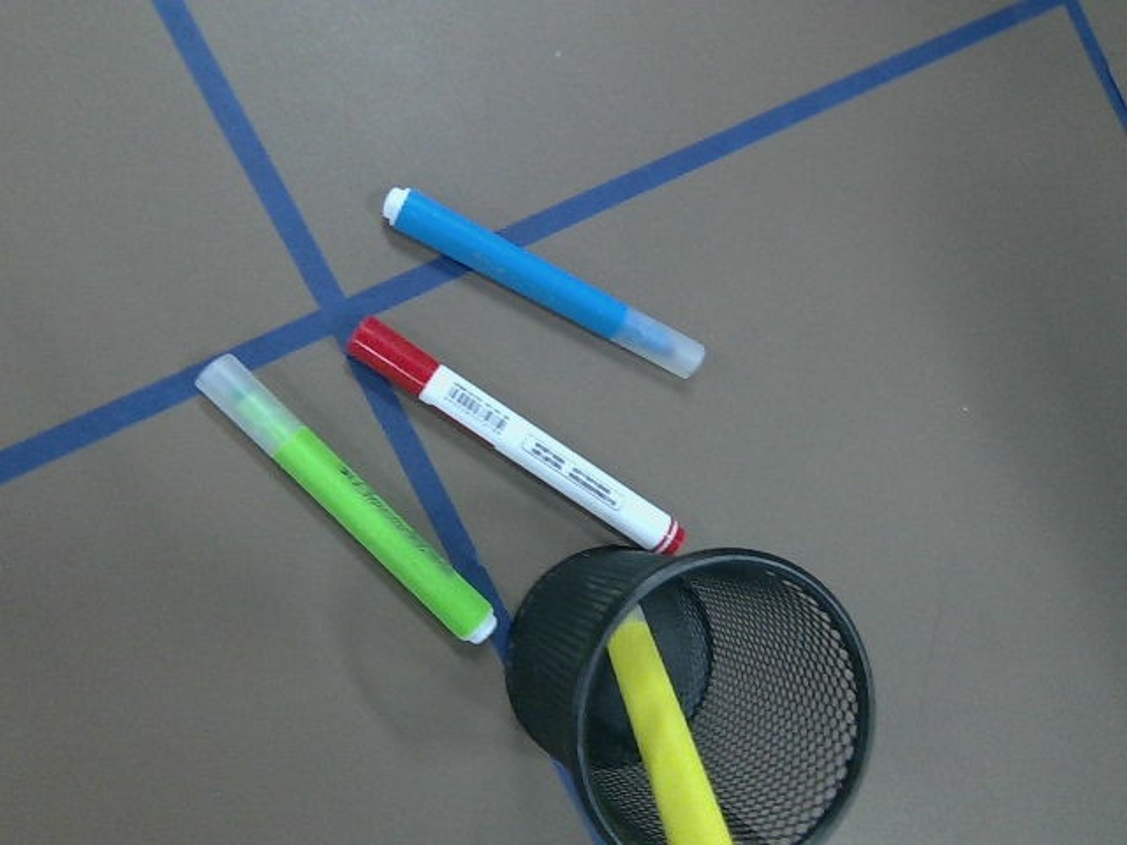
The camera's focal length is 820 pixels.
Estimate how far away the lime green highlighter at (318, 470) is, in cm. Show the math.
Real size ≈ 13.1 cm
Opposite edges: (208, 364), (488, 635)
Apparent size = √((488 − 208)² + (635 − 364)²) = 390 px
Distance = focal length × real size ÷ apparent size = 820 × 13.1 ÷ 390 = 27.5 cm
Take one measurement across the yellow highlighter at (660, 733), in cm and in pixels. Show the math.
Real size ≈ 1.6 cm
Opposite edges: (638, 742), (687, 723)
Apparent size = √((687 − 638)² + (742 − 723)²) = 53 px
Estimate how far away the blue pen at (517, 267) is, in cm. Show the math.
Real size ≈ 13.2 cm
Opposite edges: (385, 198), (699, 363)
Apparent size = √((699 − 385)² + (363 − 198)²) = 355 px
Distance = focal length × real size ÷ apparent size = 820 × 13.2 ÷ 355 = 30.5 cm
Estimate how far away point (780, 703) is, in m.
0.269
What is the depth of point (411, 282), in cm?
30.3
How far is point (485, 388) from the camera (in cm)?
30.7
